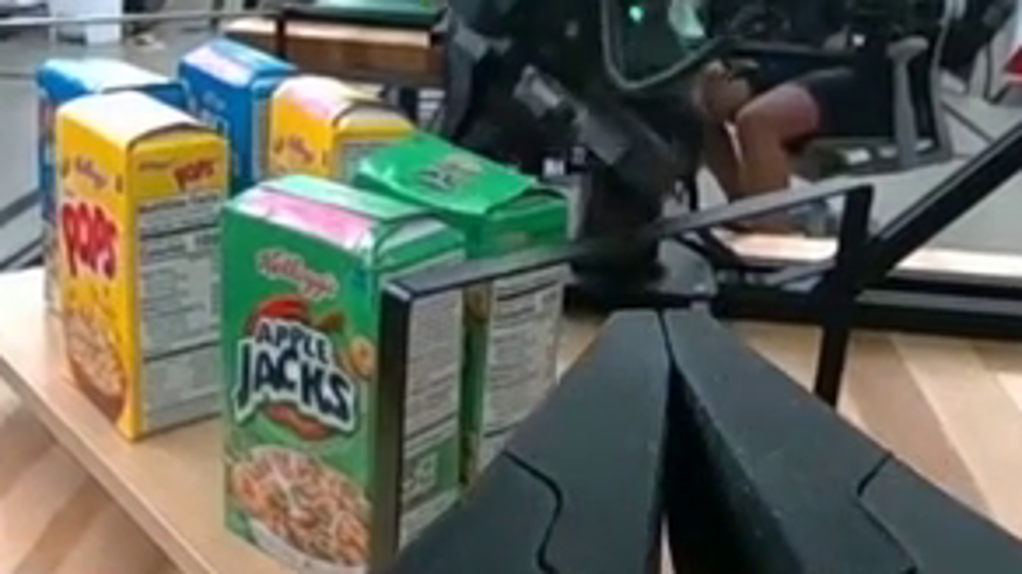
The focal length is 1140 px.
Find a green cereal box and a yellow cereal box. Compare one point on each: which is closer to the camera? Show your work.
Green cereal box: pixel (337, 421), depth ≈ 35.5 cm
Yellow cereal box: pixel (134, 148), depth ≈ 42.5 cm
Depths: 35.5 < 42.5
Closer: green cereal box
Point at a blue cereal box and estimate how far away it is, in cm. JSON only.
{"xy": [229, 75], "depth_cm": 55.0}
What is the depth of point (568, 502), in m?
0.07
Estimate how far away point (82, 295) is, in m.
0.47
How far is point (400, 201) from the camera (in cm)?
39.3
